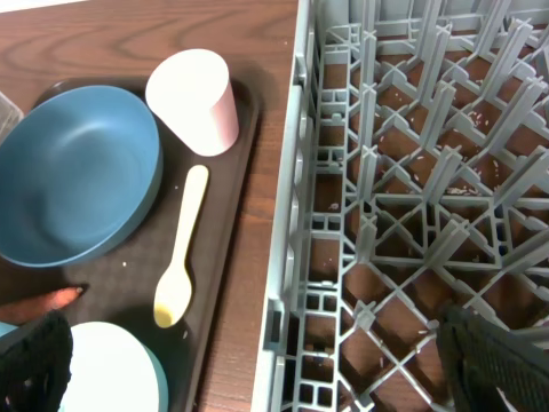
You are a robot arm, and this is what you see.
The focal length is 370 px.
Operator: Using top-left origin pixel coordinates, which of the carrot or the pink cup has the minimum vertical coordinate?
Robot: the pink cup
Operator: A person stands across from the camera looking straight at it. To that person, is the carrot on the left or right side of the pink cup?
Robot: right
Operator: In the camera image, with column numbers increasing rightward, does the carrot have a smaller or larger column number than the gripper?
Robot: smaller
Operator: Suppose the left side of the image were blacked out. Would the pink cup be hidden?
Robot: yes
Operator: Trimming the image from the bottom edge upward, which of the carrot or the pink cup stays visible longer?
Robot: the pink cup
